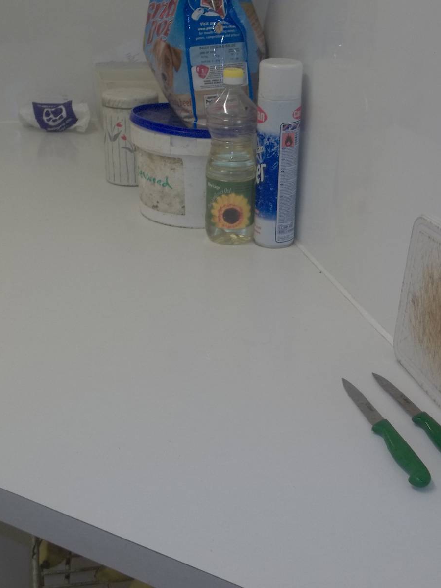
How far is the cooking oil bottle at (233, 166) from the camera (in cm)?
116.3
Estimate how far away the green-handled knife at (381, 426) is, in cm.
72.8
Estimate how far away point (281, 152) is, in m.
1.114
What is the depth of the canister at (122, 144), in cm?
147.8
